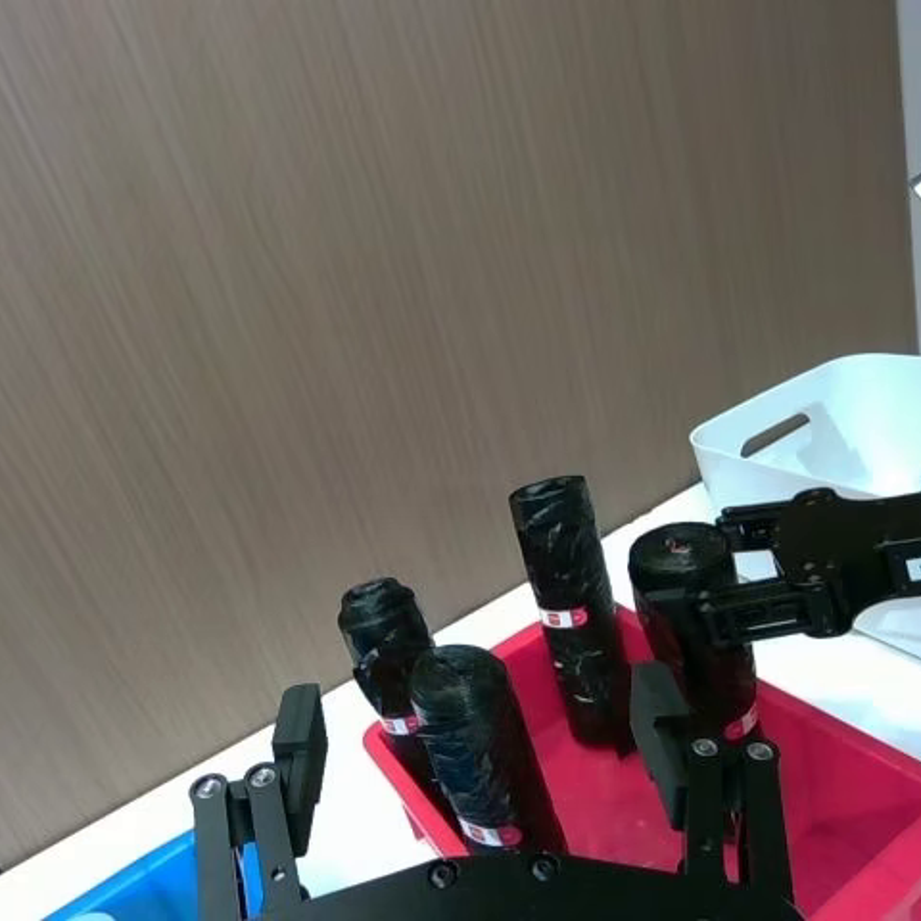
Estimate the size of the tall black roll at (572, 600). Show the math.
Real size ≈ 16.2 cm
Opposite edges: (544, 479), (606, 743)
Size in the image = sqrt((606 - 544)^2 + (743 - 479)^2) = 271 px
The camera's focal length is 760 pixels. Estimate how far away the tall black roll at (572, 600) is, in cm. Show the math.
Depth = focal length * real size / size in the image = 760 * 16.2 / 271 = 45.4 cm
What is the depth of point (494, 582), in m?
0.663
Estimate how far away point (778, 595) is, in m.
0.294
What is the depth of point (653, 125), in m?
0.649
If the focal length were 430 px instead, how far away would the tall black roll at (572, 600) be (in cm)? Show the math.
Depth = focal length * real size / size in the image = 430 * 16.2 / 271 = 25.7 cm
